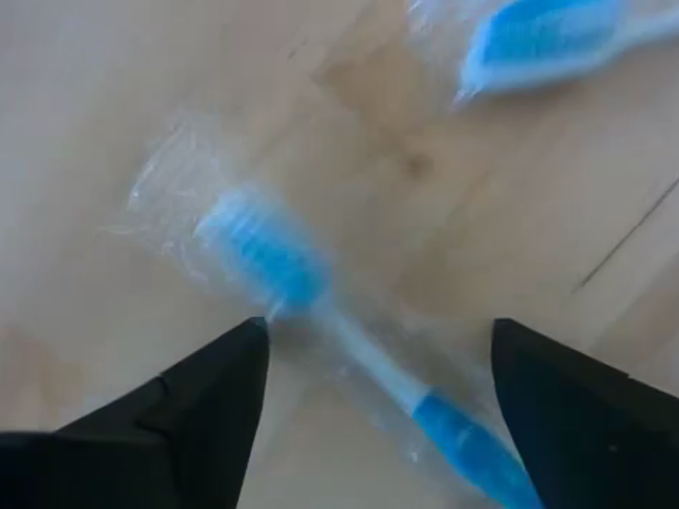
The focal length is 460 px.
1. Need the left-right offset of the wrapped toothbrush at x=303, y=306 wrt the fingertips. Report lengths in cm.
left: 1.7 centimeters
